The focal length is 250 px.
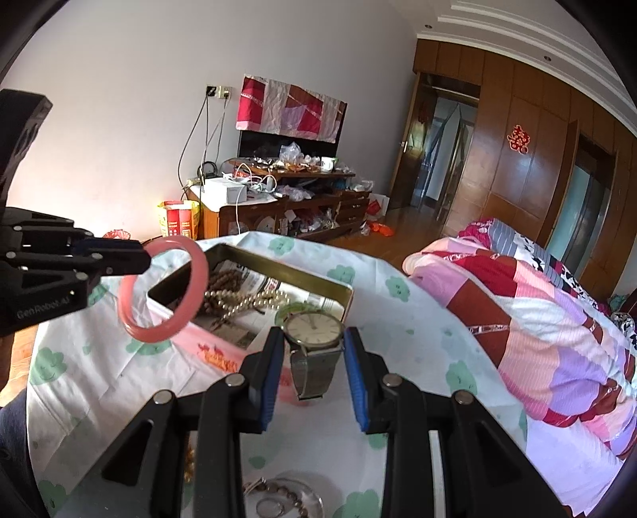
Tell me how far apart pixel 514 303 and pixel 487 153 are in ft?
8.385

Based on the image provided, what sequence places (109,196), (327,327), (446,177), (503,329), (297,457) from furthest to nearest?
(446,177) → (109,196) → (503,329) → (297,457) → (327,327)

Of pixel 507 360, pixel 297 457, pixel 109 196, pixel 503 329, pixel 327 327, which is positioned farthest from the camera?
pixel 109 196

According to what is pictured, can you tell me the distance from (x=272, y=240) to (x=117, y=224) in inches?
51.32

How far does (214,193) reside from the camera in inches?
44.12

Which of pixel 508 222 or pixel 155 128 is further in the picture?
pixel 508 222

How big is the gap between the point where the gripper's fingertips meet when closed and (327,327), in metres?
0.012

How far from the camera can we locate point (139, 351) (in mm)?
199

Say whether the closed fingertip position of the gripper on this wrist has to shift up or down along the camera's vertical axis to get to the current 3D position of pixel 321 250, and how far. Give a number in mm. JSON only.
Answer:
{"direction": "up", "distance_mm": 75}

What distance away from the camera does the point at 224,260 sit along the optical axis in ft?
1.128

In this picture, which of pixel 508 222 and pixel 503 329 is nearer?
pixel 503 329

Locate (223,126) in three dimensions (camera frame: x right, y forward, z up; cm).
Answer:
(-54.9, 126.9, 91.4)

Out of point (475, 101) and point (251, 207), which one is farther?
point (475, 101)

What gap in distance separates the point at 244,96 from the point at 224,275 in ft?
4.303

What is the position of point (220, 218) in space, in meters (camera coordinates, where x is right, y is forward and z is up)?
(-0.450, 1.143, 0.262)

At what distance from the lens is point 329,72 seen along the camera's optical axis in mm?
1511

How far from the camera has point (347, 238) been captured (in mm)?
2072

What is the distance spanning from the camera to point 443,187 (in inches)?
152.86

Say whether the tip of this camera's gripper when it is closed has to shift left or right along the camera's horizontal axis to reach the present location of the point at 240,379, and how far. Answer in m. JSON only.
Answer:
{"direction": "left", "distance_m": 0.026}

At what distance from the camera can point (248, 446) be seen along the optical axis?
156 mm

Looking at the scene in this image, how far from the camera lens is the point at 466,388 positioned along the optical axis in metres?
0.221

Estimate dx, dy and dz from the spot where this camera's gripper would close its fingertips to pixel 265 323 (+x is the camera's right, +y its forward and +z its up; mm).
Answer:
(-54, 148, -24)

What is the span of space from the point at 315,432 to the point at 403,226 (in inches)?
114.47

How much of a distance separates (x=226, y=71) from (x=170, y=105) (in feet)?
1.339

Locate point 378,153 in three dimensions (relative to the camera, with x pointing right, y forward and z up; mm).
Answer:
(785, 2526, 1374)

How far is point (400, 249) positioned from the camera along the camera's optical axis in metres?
2.149

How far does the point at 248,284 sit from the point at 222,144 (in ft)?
4.562
